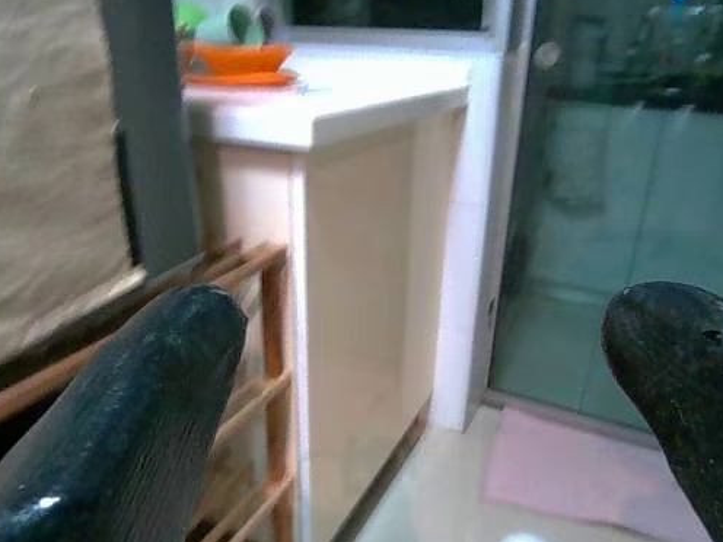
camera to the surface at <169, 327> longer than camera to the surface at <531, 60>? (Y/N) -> N
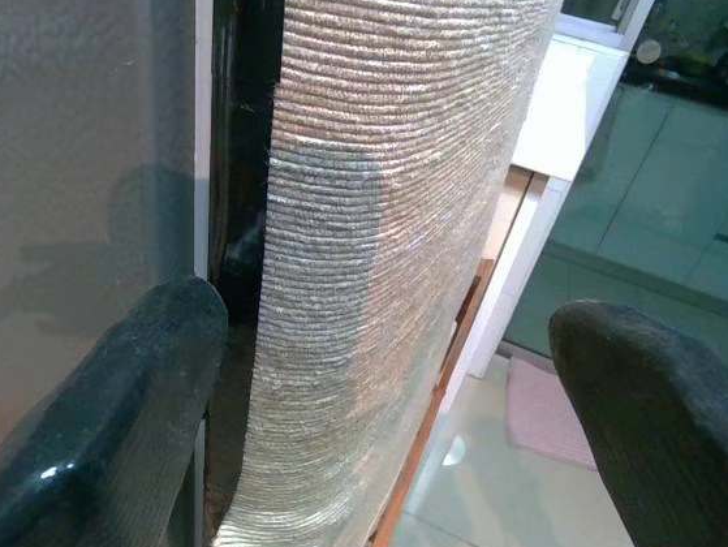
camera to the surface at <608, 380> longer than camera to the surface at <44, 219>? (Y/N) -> N
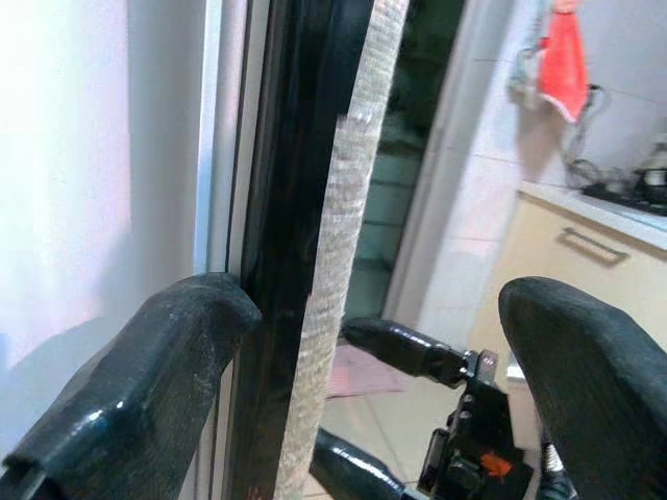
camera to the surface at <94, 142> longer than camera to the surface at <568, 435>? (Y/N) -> Y
